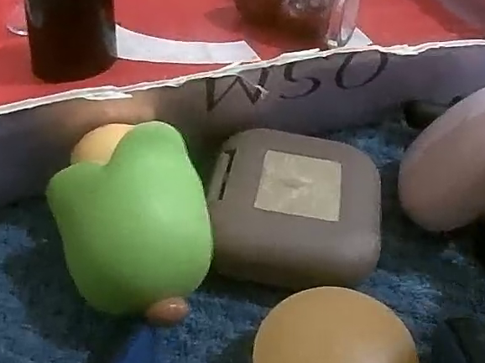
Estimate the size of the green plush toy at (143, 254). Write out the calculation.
True span: about 4.0 cm
Edges: (112, 149), (163, 322)
Span in the image = sqrt((163 - 112)^2 + (322 - 149)^2) = 180 px
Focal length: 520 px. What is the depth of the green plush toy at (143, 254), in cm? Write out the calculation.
Depth = focal length * true span / span in the image = 520 * 4.0 / 180 = 11.6 cm
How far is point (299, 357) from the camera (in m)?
0.108
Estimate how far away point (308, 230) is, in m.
0.132
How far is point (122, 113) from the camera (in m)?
0.125
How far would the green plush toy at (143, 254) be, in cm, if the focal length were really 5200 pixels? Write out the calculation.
Depth = focal length * true span / span in the image = 5200 * 4.0 / 180 = 115.6 cm
